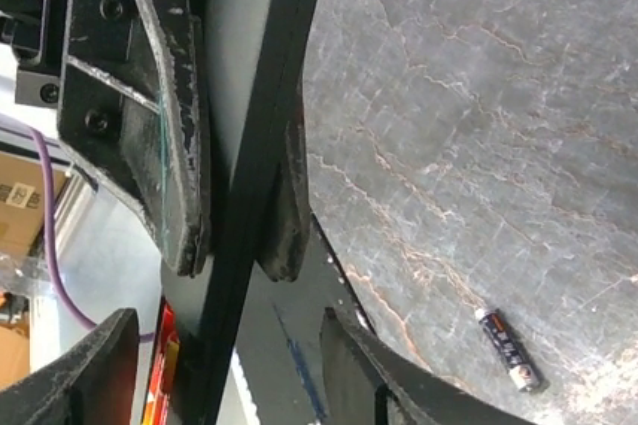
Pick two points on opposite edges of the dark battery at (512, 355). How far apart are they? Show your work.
Physical size ≈ 4.3 cm
Edge pixels: (483, 308), (534, 391)
Apparent size = √((534 − 483)² + (391 − 308)²) = 97 px
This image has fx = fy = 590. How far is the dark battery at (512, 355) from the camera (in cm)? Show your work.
Distance from the camera = focal length × physical size ÷ apparent size = 590 × 4.3 ÷ 97 = 26.2 cm
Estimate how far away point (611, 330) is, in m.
0.238
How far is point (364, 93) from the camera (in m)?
0.397
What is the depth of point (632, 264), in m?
0.237
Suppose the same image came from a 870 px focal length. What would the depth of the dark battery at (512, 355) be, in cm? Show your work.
Distance from the camera = focal length × physical size ÷ apparent size = 870 × 4.3 ÷ 97 = 38.6 cm
